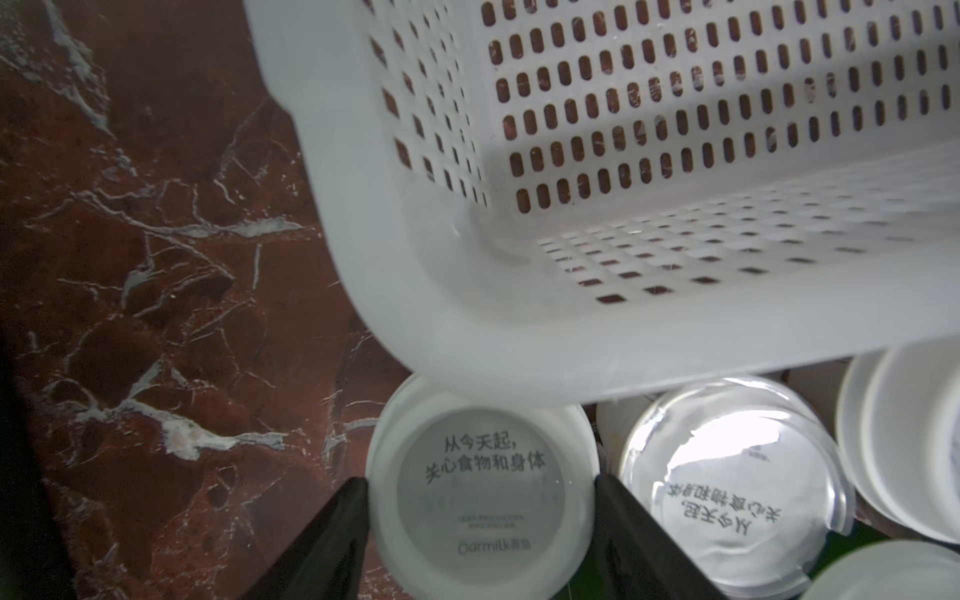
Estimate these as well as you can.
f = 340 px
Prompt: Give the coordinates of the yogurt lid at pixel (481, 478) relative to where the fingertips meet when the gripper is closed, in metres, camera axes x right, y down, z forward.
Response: [0.001, -0.004, -0.002]

